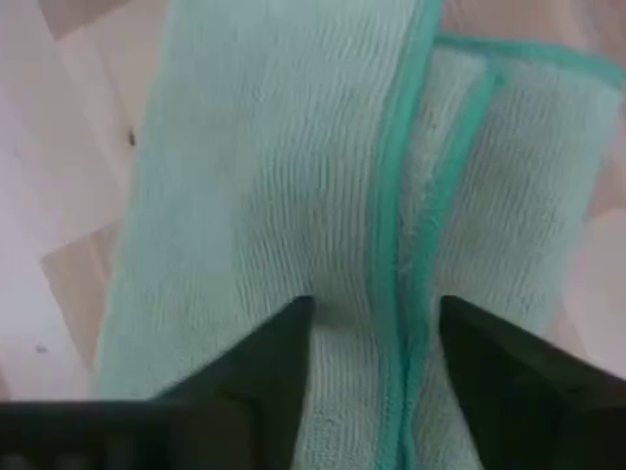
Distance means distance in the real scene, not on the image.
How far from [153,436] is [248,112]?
0.102 meters

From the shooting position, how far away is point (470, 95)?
0.396 feet

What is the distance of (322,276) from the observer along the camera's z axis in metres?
0.124

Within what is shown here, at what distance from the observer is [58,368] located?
6.85 inches

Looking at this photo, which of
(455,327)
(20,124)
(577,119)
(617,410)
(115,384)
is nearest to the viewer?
(617,410)

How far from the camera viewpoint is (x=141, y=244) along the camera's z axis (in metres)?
0.142

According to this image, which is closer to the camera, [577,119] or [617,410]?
[617,410]

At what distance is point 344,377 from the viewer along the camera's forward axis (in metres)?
0.126

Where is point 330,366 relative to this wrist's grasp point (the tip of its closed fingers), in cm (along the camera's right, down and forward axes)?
(-1.1, 2.0, 1.8)

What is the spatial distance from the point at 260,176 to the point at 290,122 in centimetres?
1.8

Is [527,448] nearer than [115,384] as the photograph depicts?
Yes

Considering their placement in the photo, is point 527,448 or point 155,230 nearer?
point 527,448

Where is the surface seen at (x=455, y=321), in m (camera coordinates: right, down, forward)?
(0.036, 0.022, 0.103)

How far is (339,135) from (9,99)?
142 mm

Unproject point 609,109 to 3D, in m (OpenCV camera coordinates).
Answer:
(0.093, -0.040, 0.127)

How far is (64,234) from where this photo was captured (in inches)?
6.77

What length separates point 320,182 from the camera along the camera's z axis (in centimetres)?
12.0

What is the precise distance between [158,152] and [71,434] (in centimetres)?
11.6

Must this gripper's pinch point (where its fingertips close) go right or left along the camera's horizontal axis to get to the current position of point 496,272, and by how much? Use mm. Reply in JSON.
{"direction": "right", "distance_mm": 43}

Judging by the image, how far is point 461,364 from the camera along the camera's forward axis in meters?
0.102

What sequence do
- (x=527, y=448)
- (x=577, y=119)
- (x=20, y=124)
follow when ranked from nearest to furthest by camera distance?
1. (x=527, y=448)
2. (x=577, y=119)
3. (x=20, y=124)

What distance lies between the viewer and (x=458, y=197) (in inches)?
5.04

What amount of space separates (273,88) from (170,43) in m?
0.040

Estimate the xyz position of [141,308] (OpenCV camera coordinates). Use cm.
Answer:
(-5.7, 2.4, 14.3)

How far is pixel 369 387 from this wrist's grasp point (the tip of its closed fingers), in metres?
0.031

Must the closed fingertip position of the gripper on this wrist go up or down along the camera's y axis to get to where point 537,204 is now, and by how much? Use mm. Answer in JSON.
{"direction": "up", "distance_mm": 29}

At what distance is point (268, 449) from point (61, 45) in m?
0.172
